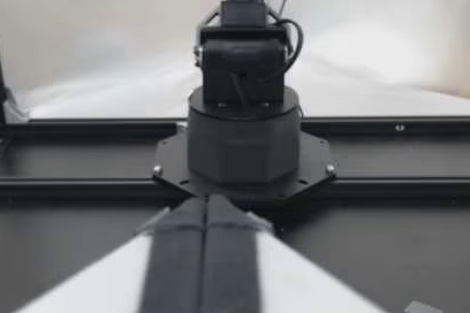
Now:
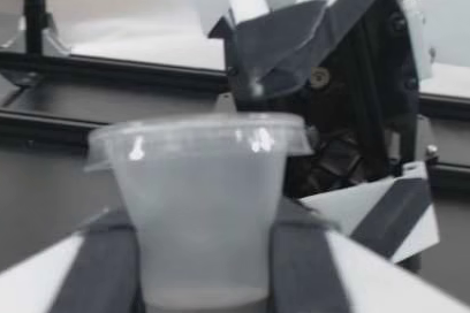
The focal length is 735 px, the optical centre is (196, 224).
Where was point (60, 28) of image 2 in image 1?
[17, 98]
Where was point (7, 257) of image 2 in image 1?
[12, 299]
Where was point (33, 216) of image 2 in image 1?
[26, 264]
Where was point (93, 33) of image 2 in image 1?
[46, 98]
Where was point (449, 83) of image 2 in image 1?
[349, 104]
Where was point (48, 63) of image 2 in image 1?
[12, 129]
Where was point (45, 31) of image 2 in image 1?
[6, 103]
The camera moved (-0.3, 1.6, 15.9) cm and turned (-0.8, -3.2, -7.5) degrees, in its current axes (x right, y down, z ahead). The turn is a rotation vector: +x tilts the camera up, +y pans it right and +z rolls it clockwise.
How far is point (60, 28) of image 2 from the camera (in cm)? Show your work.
In image 1: (17, 98)
Lens distortion: small
With the camera's turn undone = (17, 98) rotated by (0.8, 3.2, 7.5) degrees = (78, 69)
Parallax in y = 69 - 28 = 41 px
Pixels from centre = 69 - 224 = -155 px
Depth = (focal length · move down - pixels from centre · move ahead) / parallax = (735 · 1.6 - (-155) · 15.9) / 41 = (1176 - (-2464.5)) / 41 = 3640.5 / 41 = 88.8 cm
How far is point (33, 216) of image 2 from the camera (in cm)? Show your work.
In image 1: (26, 264)
Lens distortion: small
With the camera's turn undone = (26, 264) rotated by (0.8, 3.2, 7.5) degrees = (66, 234)
Parallax in x = 66 - 33 = 33 px
Pixels from centre = 66 - 196 = -130 px
Depth = (focal length · move right - pixels from centre · move ahead) / parallax = (735 · (-0.3) - (-130) · 15.9) / 33 = (-220.5 - (-2067)) / 33 = 1846.5 / 33 = 56.0 cm
